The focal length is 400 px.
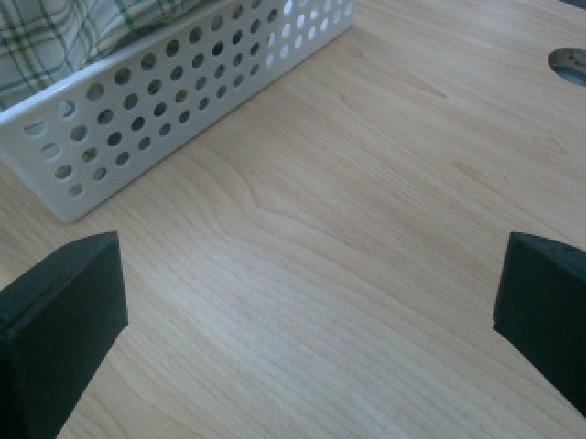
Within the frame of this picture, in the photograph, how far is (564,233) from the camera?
229 mm

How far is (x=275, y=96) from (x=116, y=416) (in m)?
0.21

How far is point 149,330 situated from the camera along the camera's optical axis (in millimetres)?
185

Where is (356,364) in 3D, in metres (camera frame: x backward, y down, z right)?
(-0.183, 0.066, 0.029)

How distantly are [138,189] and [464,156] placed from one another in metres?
0.20

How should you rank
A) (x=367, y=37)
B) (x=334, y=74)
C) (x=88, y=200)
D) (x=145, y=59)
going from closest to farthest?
(x=145, y=59) < (x=88, y=200) < (x=334, y=74) < (x=367, y=37)

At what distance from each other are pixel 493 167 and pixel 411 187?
0.06m

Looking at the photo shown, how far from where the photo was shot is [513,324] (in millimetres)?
88

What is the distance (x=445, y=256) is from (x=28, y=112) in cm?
20.7

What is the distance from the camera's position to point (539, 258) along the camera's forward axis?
8.0 cm

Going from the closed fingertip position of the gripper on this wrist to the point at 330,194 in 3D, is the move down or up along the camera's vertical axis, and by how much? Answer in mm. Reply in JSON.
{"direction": "up", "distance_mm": 23}

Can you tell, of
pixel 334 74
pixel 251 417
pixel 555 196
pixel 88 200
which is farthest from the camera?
pixel 334 74

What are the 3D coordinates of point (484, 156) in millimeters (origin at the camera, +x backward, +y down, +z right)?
(-259, -40, 121)

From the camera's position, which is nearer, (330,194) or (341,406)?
(341,406)

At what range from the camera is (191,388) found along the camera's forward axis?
173mm

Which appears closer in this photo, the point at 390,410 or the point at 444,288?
the point at 390,410

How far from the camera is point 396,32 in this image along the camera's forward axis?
12.97 inches

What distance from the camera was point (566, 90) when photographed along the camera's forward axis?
298 millimetres

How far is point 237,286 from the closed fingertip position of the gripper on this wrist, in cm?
9.6

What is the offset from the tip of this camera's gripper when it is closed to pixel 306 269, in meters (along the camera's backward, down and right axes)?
(-0.095, 0.018, 0.004)

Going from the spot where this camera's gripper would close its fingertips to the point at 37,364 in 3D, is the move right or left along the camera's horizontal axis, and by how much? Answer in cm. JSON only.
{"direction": "left", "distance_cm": 4.3}

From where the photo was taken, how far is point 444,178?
247 millimetres

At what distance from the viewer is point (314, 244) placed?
0.22 metres

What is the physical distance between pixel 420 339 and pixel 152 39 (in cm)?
18.5

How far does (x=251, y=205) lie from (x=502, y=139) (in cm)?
17.2

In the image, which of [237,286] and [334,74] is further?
[334,74]

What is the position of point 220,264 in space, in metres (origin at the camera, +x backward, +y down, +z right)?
(-0.206, 0.023, -0.038)
